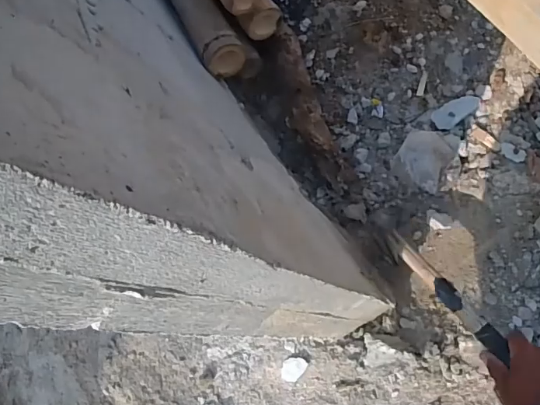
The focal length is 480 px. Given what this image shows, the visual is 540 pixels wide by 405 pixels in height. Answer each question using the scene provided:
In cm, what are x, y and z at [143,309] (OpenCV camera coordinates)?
(-7.0, 5.2, 24.6)

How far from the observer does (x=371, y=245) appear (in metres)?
0.668

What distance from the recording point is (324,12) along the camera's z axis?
2.505ft

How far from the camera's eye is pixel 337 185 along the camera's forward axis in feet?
2.215

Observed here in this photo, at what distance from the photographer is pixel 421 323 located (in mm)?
602

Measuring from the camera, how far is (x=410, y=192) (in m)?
0.668

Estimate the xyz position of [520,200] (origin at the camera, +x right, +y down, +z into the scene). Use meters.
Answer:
(0.345, -0.009, 0.602)

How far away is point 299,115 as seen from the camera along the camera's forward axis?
701mm

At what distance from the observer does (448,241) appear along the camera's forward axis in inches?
25.03

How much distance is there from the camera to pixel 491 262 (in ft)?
1.969

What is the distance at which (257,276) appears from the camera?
0.300m
